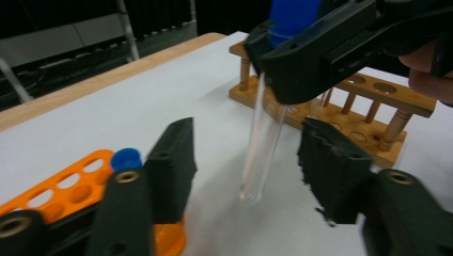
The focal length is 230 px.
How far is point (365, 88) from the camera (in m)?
0.24
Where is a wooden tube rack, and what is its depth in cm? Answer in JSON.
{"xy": [379, 137], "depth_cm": 28.7}
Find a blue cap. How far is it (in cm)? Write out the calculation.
Position in the image: (125, 160)
Opposite edges: (110, 161), (140, 157)
Span in pixels = sqrt((140 - 110)**2 + (161 - 157)**2) = 30 px
Real span ~ 1.6 cm
Depth = focal length * real span / span in pixels = 230 * 1.6 / 30 = 12.3 cm
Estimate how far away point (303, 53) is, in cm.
7.5
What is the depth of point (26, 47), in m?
1.33
